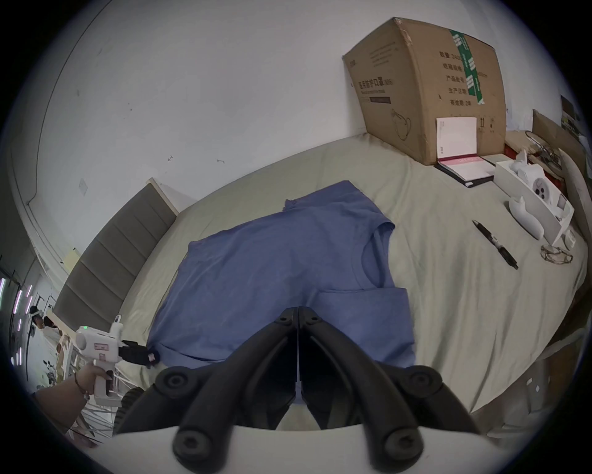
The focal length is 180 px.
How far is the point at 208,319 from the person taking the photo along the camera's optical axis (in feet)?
1.091

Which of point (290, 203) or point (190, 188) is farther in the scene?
point (190, 188)

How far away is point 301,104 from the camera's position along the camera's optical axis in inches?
31.39

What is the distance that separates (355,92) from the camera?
73.6cm

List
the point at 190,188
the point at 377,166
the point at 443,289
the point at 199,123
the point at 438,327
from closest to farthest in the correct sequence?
1. the point at 438,327
2. the point at 443,289
3. the point at 377,166
4. the point at 199,123
5. the point at 190,188

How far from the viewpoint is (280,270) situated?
36.0 centimetres

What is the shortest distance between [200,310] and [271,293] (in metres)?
0.198

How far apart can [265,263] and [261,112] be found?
0.887 meters

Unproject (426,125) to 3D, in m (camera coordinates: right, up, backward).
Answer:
(0.396, 0.338, -0.358)

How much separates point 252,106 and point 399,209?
3.094 feet

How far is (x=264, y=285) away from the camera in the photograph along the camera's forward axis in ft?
1.139

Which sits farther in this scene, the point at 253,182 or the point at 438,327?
the point at 253,182

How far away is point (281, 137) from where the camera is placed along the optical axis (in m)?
0.930

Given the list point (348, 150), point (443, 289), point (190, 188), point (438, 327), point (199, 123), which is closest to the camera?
point (438, 327)

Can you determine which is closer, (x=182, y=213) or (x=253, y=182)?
(x=253, y=182)

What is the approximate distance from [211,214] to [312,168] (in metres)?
0.525

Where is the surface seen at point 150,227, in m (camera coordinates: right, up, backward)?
(-0.992, 0.066, -0.924)

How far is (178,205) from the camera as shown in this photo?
1.198 m

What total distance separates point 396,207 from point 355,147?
0.505m

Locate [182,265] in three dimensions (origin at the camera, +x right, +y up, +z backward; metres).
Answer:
(-0.412, -0.103, -0.548)

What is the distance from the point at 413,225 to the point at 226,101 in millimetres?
1085

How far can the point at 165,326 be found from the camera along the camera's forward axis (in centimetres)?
35.3

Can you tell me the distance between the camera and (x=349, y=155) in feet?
2.224
